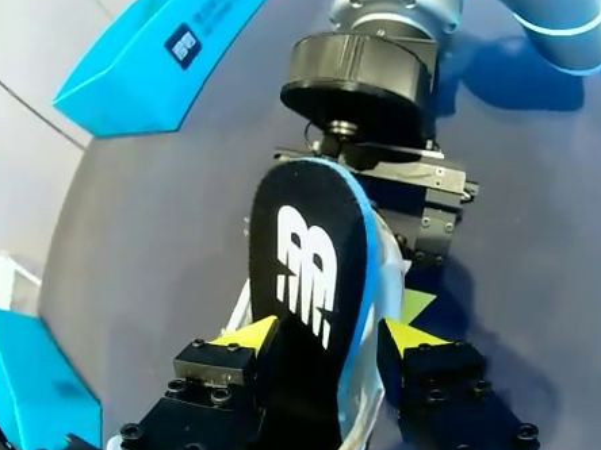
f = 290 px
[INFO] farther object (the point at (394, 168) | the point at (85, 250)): the point at (85, 250)
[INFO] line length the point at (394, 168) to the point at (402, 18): 95 millimeters
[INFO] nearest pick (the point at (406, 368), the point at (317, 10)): the point at (406, 368)
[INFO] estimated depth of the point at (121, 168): 390 millimeters
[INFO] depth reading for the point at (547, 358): 139 millimeters
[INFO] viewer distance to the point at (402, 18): 130 millimeters
